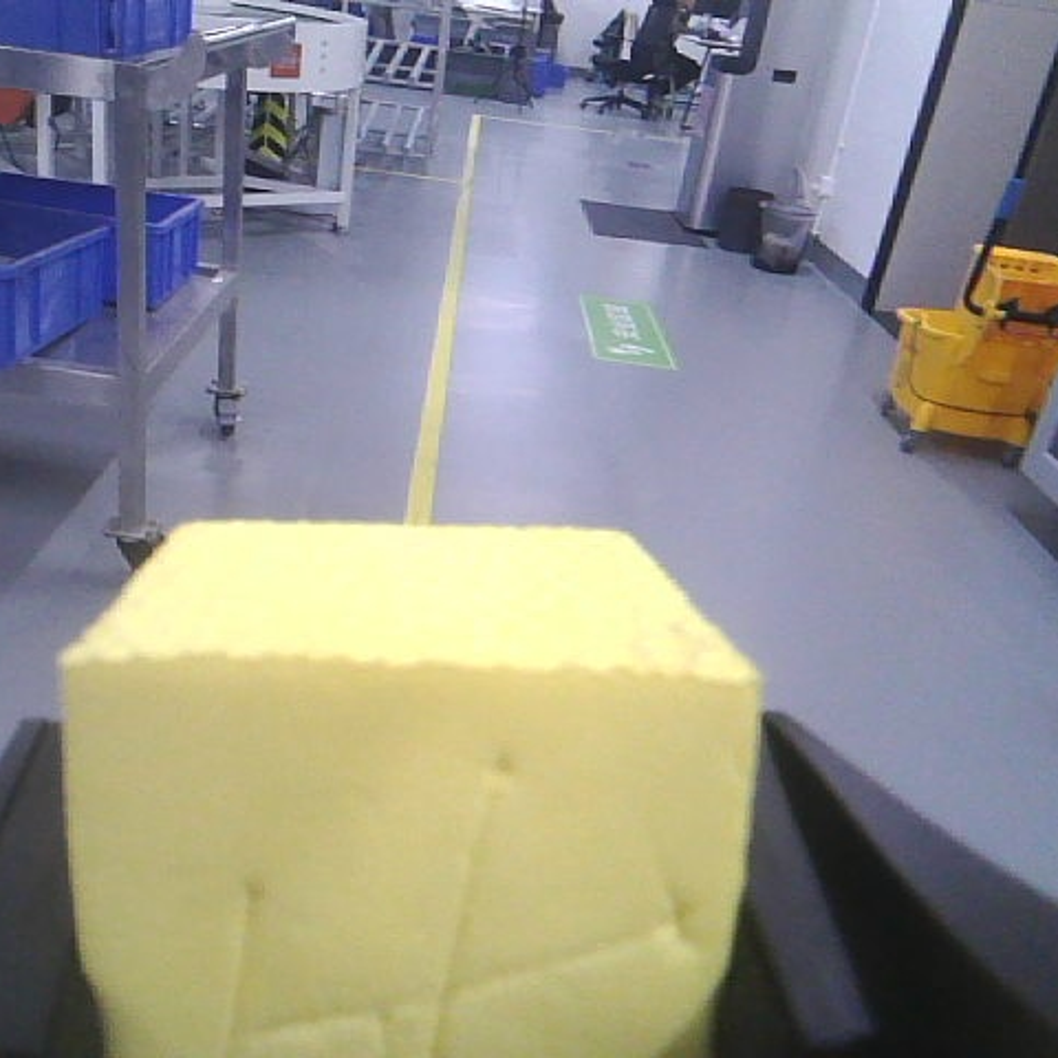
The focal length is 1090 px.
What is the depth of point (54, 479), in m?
2.250
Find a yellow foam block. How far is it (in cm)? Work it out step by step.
Location: (417, 796)
Edge pixels: (65, 789), (752, 789)
Size in pixels = 752 − 65 = 687 px
True size ≈ 4.9 cm
Distance = focal length × true size ÷ size in pixels = 1090 × 4.9 ÷ 687 = 7.8 cm
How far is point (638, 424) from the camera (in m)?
2.860
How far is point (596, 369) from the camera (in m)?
3.211
